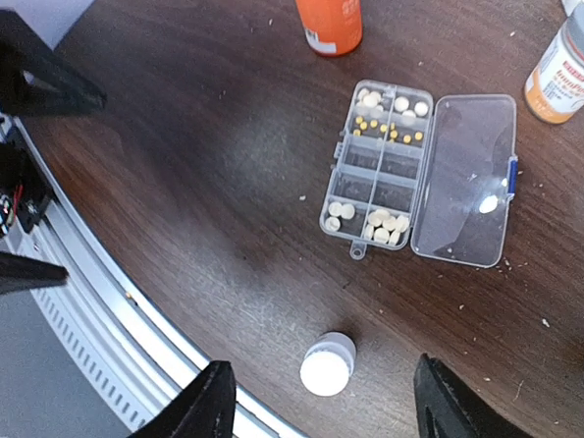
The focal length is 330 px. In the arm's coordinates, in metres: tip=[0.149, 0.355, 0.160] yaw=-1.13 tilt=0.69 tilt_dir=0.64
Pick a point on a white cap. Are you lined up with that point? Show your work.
White cap: pixel (330, 358)
Going straight down, the gripper lands at: (356, 324)
Gap right in the image ≈ -0.011 m
Gap up in the image ≈ -0.014 m
Image right, in the arm's axes = (cos(yaw), sin(yaw)) = (cos(-1.13), sin(-1.13)) = (0.427, -0.904)
Image up, in the arm's axes = (-sin(yaw), cos(yaw)) = (0.904, 0.427)
Move = gap right × image right + gap up × image up = -0.011 × (0.427, -0.904) + (-0.014) × (0.904, 0.427) = (-0.017, 0.004) m
Target = tip + move = (0.149, 0.355) + (-0.017, 0.004) = (0.132, 0.359) m
Length of the move = √((-0.017)² + 0.004²) = 0.017 m
Lined up (within 0.02 m)? 0.017 < 0.02, so yes
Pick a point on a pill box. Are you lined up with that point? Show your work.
Pill box: pixel (448, 177)
Going straight down, the gripper lands at: (356, 324)
Gap right in the image ≈ 0.074 m
Gap up in the image ≈ 0.105 m
Image right, in the arm's axes = (cos(yaw), sin(yaw)) = (cos(-1.13), sin(-1.13)) = (0.427, -0.904)
Image up, in the arm's axes = (-sin(yaw), cos(yaw)) = (0.904, 0.427)
Move = gap right × image right + gap up × image up = 0.074 × (0.427, -0.904) + 0.105 × (0.904, 0.427) = (0.127, -0.022) m
Target = tip + move = (0.149, 0.355) + (0.127, -0.022) = (0.276, 0.333) m
Length of the move = √(0.127² + (-0.022)²) = 0.129 m
Lined up (within 0.02 m)? 0.129 ≥ 0.02, so no
